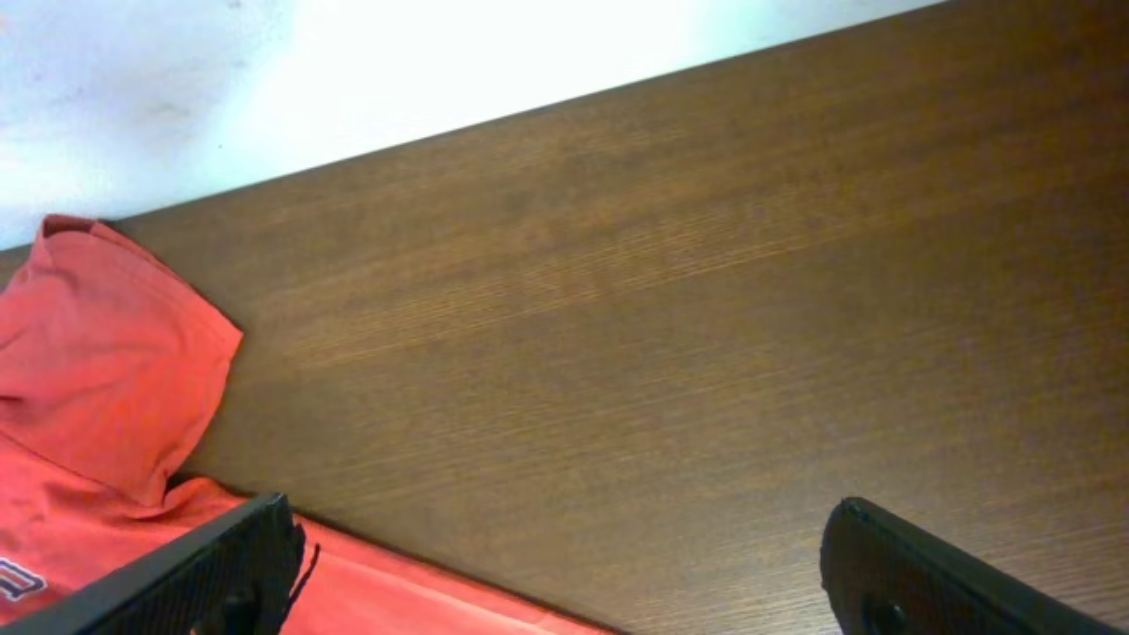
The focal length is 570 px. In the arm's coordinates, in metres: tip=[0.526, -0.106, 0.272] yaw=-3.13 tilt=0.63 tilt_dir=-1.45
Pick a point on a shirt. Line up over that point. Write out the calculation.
Shirt: at (119, 344)
Where the gripper would land: (597, 457)
Error right in the picture ≈ -0.344 m
Error up in the picture ≈ 0.075 m
Picture right, in the arm's axes = (cos(yaw), sin(yaw)) = (cos(-3.13), sin(-3.13)) = (-1.000, -0.012)
Picture up, in the arm's axes = (-sin(yaw), cos(yaw)) = (0.012, -1.000)
Move = error right × picture right + error up × picture up = -0.344 × (-1.000, -0.012) + 0.075 × (0.012, -1.000) = (0.345, -0.071) m
Target = tip + move = (0.526, -0.106) + (0.345, -0.071) = (0.871, -0.177) m
Distance to move = √(0.345² + (-0.071)²) = 0.352 m
Lined up already (within 0.02 m)? 0.352 ≥ 0.02, so no
